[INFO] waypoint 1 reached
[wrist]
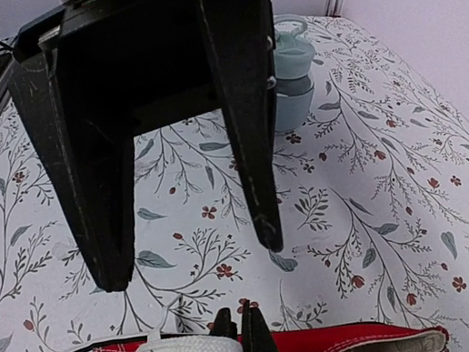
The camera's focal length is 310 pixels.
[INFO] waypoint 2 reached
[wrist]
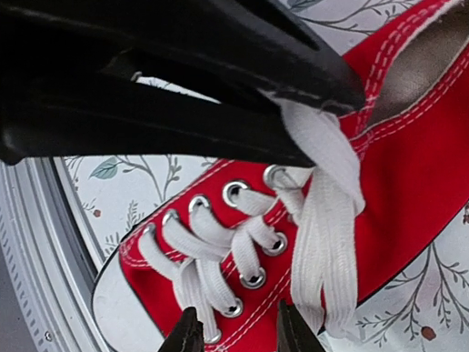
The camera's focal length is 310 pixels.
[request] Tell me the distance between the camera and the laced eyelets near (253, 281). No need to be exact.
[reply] 11 cm
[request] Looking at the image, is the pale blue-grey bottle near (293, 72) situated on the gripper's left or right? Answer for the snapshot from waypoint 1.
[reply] right
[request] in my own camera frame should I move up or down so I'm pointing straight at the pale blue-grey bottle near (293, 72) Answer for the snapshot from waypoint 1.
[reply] up
